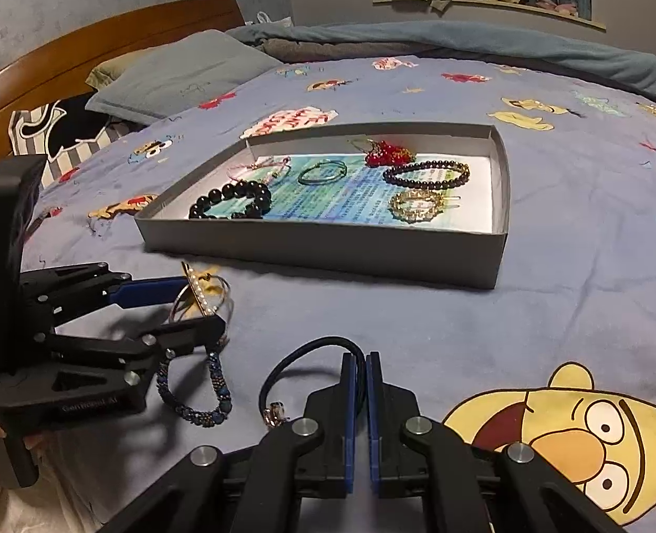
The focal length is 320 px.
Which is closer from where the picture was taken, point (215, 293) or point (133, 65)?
point (215, 293)

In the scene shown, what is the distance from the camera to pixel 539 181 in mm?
233

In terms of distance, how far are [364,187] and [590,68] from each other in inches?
43.47

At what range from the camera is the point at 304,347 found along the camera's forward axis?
154 millimetres

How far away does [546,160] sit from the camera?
26.2 cm

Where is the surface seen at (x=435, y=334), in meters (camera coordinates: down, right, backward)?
(0.031, 0.050, -0.143)

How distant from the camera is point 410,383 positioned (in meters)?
0.13

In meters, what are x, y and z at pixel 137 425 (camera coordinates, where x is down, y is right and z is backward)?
(0.094, -0.120, -0.155)

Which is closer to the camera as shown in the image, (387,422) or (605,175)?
(387,422)

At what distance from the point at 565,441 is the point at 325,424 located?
0.330 feet

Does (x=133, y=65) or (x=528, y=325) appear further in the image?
(x=133, y=65)

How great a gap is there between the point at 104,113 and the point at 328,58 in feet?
2.76

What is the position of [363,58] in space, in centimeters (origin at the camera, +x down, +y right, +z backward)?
(-79.6, 11.7, -104.4)

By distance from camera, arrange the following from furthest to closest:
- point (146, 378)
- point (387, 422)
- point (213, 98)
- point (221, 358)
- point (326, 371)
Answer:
point (213, 98)
point (221, 358)
point (326, 371)
point (146, 378)
point (387, 422)

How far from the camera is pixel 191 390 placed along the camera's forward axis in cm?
16.6

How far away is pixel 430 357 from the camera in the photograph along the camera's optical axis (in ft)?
0.45

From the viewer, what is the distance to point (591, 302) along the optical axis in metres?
0.12

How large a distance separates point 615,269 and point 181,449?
276 millimetres

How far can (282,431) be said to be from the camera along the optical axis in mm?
77

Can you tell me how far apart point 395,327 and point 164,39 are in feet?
5.42

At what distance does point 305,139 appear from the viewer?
1.154 feet

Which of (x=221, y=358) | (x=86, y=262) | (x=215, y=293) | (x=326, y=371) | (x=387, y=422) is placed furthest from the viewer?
(x=86, y=262)

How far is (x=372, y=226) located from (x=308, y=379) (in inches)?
3.18
